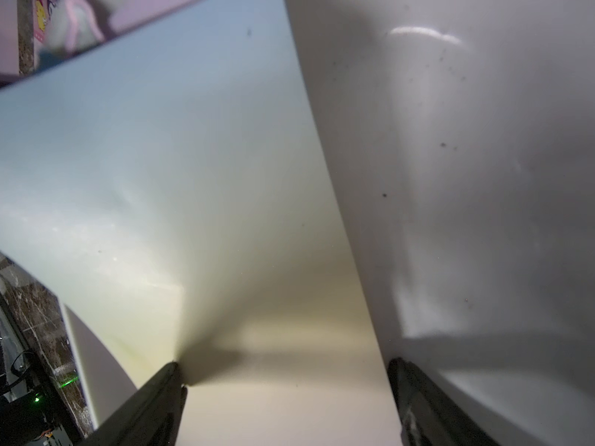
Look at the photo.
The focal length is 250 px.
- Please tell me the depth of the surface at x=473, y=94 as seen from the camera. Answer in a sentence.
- In camera coordinates, the surface at x=473, y=94 has a depth of 2.8 in.
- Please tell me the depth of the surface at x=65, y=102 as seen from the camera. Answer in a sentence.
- In camera coordinates, the surface at x=65, y=102 has a depth of 2.4 in.
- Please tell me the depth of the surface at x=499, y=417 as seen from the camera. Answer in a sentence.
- In camera coordinates, the surface at x=499, y=417 has a depth of 3.4 in.
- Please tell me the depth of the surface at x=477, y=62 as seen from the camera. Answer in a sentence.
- In camera coordinates, the surface at x=477, y=62 has a depth of 2.7 in.
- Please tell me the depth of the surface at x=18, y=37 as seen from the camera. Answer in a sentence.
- In camera coordinates, the surface at x=18, y=37 has a depth of 9.4 in.
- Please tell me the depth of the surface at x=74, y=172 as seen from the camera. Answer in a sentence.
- In camera coordinates, the surface at x=74, y=172 has a depth of 2.5 in.
